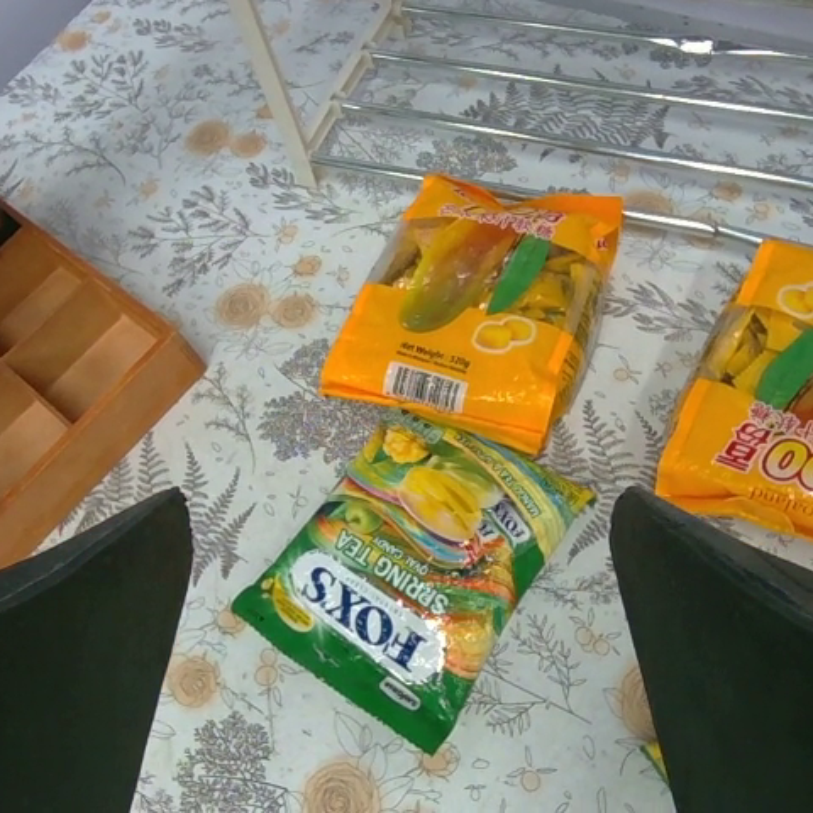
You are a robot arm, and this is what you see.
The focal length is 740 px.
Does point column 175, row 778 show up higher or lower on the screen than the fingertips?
lower
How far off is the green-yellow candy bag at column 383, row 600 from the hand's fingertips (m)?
0.253 m
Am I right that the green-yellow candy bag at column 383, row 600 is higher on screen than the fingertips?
no
